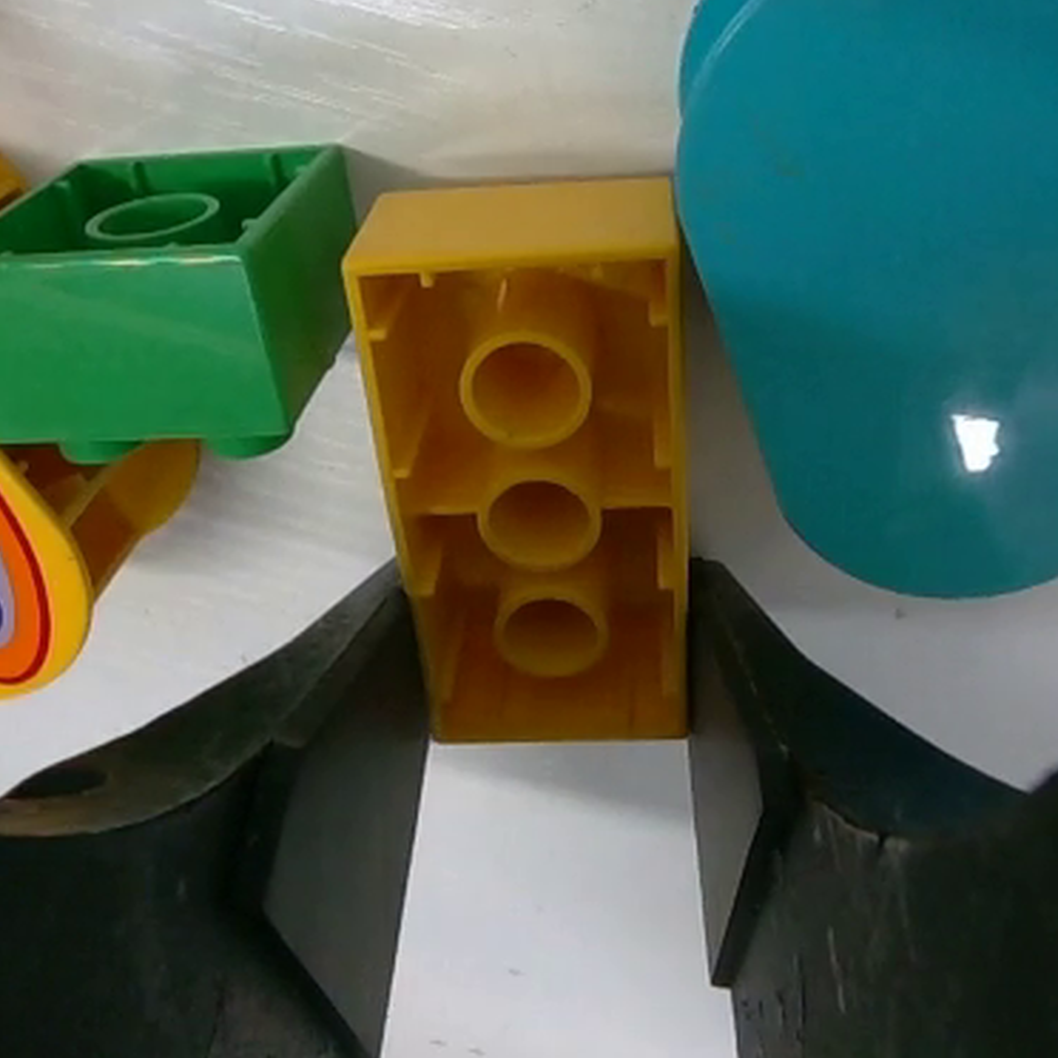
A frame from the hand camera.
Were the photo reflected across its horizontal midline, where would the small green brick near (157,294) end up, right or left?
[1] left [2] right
1

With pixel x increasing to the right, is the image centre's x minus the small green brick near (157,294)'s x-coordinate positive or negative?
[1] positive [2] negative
1

